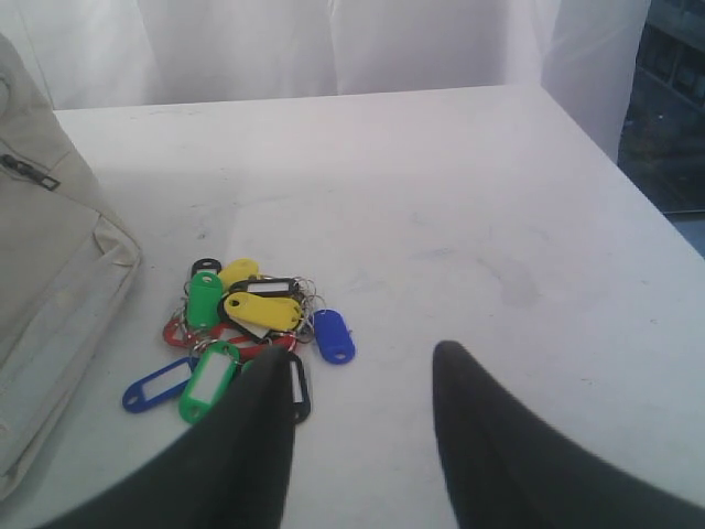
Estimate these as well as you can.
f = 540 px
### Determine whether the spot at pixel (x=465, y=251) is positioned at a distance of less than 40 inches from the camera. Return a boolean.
true

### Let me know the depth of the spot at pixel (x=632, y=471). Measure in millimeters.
Estimated at 268 millimeters.

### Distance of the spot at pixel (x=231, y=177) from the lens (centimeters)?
I'd say 53.7 centimeters.

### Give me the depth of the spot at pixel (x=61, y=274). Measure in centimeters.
35.7 centimeters from the camera.

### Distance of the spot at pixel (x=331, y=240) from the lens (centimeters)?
44.0 centimeters or so.

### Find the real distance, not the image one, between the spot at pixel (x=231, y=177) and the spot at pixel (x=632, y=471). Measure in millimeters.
Roughly 411 millimeters.

